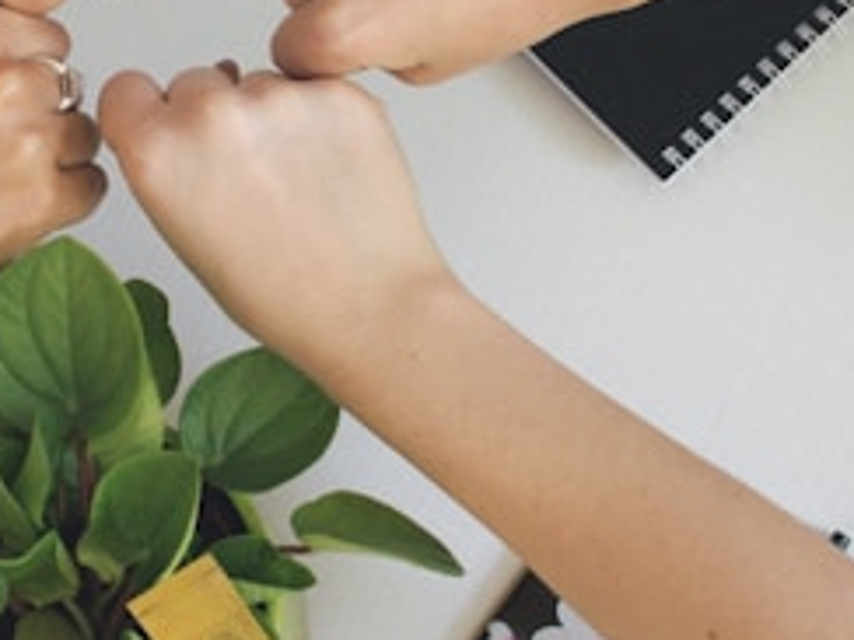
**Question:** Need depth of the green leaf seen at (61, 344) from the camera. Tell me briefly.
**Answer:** Somewhere near 29 inches.

